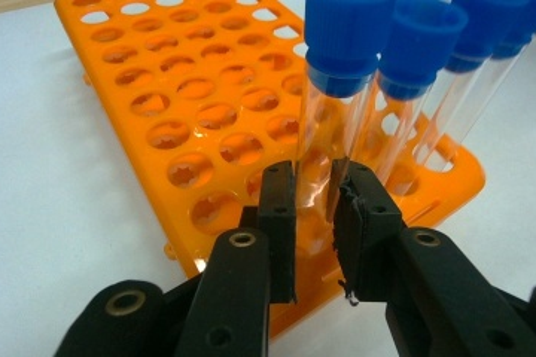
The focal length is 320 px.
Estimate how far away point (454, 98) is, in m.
0.097
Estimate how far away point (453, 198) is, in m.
0.125
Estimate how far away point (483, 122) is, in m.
0.225
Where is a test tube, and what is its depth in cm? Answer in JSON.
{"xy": [344, 27], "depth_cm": 5.2}
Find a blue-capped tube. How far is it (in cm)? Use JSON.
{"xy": [456, 116], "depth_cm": 10.7}
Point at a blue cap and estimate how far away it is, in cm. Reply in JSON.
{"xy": [428, 24], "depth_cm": 5.8}
